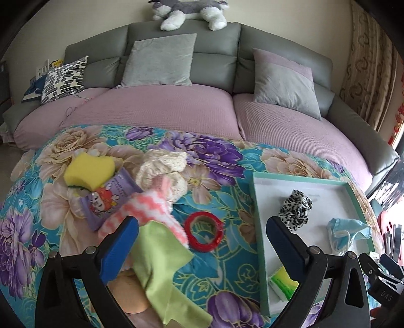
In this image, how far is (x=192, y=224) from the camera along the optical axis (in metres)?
0.208

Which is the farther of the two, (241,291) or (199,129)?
(199,129)

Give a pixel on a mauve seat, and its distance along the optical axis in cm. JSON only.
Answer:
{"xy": [164, 111], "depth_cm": 46.0}

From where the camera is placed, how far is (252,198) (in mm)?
242

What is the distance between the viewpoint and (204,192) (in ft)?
0.842

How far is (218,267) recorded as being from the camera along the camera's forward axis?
0.174m

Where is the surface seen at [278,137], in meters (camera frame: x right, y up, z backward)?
(0.249, 0.116, -0.445)

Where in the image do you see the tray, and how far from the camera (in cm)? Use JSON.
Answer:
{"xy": [257, 227], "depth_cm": 20.3}

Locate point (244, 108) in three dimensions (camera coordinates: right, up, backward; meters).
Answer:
(0.189, 0.286, -0.619)

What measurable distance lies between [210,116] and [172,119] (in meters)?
0.118

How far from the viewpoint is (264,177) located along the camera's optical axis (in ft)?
0.870

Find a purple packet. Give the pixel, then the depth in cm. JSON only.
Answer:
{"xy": [106, 198], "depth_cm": 19.8}

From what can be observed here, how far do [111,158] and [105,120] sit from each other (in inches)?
10.25

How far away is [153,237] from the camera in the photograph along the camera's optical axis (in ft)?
0.452

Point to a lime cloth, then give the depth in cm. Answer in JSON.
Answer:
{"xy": [161, 260], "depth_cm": 14.6}

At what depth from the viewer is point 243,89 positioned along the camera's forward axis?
0.797 m

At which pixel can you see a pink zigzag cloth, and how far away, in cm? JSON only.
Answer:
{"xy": [146, 209], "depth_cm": 14.7}

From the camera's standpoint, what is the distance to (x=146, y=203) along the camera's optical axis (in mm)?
149

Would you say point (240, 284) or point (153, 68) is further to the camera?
point (153, 68)

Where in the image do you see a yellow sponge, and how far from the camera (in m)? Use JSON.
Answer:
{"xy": [90, 171], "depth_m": 0.218}

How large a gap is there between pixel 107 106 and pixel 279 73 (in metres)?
0.808

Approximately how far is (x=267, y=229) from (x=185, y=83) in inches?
29.79

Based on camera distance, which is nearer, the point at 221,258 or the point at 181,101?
the point at 221,258
